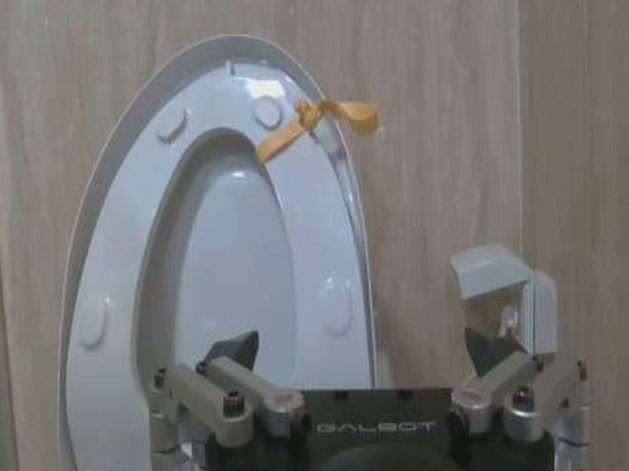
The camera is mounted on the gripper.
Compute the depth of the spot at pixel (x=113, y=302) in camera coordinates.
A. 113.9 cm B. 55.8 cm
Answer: B.
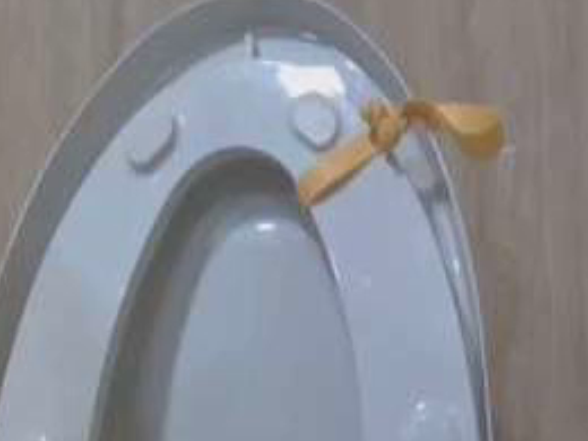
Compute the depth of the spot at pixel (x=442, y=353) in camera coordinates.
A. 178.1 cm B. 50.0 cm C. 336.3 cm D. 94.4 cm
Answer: B.
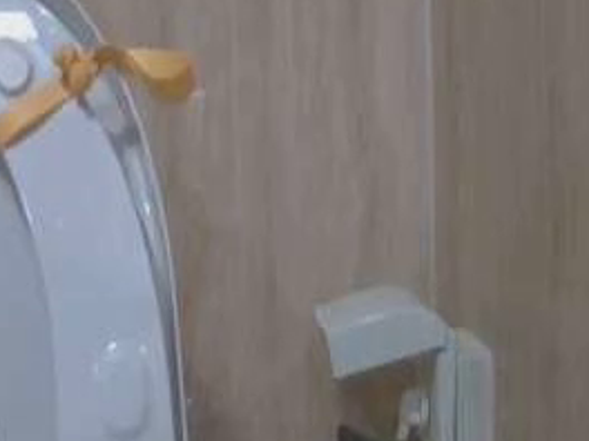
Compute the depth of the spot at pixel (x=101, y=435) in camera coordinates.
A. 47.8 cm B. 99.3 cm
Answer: A.
